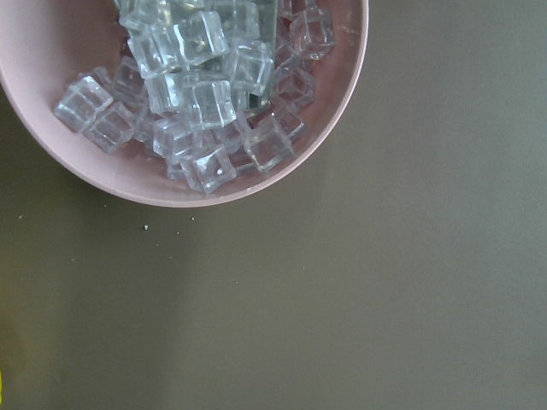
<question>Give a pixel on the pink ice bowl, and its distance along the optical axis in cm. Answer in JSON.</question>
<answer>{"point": [172, 183], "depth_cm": 24.9}</answer>
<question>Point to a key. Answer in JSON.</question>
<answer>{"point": null}</answer>
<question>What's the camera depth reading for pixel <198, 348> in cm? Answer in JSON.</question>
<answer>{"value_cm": 32.1}</answer>
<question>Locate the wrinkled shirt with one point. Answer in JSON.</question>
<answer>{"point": null}</answer>
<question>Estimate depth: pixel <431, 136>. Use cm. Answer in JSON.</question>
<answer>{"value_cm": 30.7}</answer>
